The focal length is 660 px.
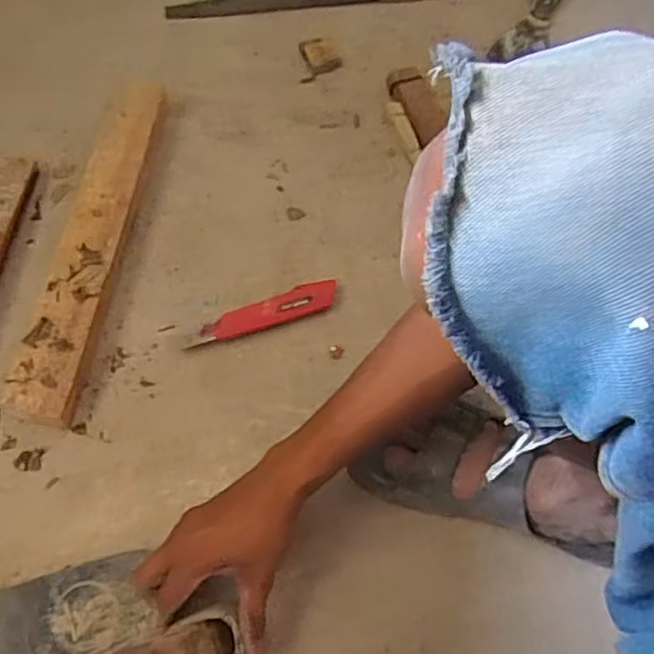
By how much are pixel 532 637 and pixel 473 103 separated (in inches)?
19.49

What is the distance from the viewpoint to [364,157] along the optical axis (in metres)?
0.782

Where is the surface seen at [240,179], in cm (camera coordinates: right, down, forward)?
(-10.0, -17.1, 75.0)

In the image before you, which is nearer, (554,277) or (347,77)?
(554,277)

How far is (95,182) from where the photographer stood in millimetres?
667

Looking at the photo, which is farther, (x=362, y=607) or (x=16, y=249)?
(x=16, y=249)

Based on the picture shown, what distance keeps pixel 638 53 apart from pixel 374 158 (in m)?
0.584

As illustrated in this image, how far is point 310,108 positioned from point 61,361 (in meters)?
0.437

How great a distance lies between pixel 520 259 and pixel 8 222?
0.592 m

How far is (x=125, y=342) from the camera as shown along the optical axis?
64.4 centimetres

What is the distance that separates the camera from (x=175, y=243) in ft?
2.308

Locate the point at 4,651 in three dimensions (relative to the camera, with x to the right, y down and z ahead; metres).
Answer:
(-0.256, 0.257, 0.501)

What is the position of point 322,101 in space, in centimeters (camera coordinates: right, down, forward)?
(-0.7, -27.9, 81.3)

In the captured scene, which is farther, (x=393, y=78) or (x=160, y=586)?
(x=393, y=78)

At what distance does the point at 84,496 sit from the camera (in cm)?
57.1

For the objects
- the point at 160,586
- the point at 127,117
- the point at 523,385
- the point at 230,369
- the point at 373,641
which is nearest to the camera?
the point at 523,385

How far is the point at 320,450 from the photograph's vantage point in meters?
0.497

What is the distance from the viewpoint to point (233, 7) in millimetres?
863

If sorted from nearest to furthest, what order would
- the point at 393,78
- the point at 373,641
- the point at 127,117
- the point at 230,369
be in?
the point at 373,641
the point at 230,369
the point at 127,117
the point at 393,78

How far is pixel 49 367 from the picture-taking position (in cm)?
58.0

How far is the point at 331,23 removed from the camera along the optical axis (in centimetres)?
86.5

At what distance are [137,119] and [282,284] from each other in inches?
9.98

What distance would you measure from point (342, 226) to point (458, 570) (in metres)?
0.368
